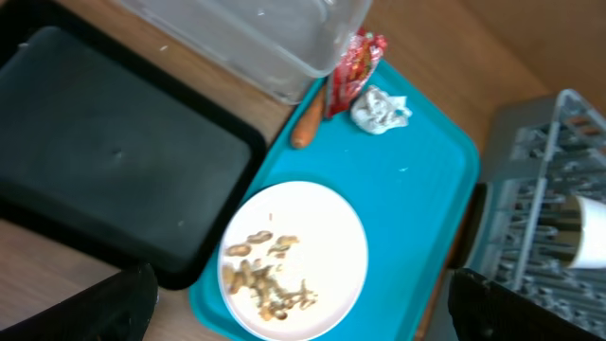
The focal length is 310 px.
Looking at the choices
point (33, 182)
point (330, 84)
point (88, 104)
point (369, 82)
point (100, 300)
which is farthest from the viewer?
point (369, 82)

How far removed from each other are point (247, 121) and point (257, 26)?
0.12m

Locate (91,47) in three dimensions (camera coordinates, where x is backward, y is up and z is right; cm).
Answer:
(-31.9, 12.9, -22.3)

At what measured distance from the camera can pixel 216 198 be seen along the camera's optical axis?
0.35 meters

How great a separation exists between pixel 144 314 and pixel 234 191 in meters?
0.27

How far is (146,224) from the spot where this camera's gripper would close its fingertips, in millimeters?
283

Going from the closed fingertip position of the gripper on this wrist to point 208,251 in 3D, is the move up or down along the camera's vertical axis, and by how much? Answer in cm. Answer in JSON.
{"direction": "down", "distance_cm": 5.4}

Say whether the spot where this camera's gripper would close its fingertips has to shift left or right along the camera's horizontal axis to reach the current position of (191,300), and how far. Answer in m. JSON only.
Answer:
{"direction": "left", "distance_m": 0.117}

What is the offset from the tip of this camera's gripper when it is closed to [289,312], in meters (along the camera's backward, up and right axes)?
(-0.265, -0.132, -0.016)

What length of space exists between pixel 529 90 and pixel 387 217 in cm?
42.7

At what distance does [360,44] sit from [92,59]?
0.31 metres

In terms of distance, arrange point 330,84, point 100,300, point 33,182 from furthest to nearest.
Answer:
point 330,84 > point 33,182 > point 100,300

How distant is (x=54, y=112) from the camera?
0.30m

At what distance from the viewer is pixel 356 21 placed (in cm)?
33.1

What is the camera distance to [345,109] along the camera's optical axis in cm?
39.9

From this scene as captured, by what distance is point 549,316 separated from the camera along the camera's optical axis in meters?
0.06

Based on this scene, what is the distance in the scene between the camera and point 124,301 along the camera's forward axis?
0.08 metres

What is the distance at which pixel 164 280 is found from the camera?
12.59 inches

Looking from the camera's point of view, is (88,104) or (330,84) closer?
(88,104)

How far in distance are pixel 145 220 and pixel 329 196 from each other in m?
0.21

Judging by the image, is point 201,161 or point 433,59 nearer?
point 201,161

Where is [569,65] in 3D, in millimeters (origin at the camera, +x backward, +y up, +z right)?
(-564, 195, 492)

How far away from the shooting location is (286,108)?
15.76 inches

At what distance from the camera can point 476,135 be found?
1.737ft

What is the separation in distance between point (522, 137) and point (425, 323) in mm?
325

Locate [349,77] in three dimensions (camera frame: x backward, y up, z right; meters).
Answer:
(-0.407, 0.124, 0.061)

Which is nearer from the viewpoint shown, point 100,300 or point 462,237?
point 100,300
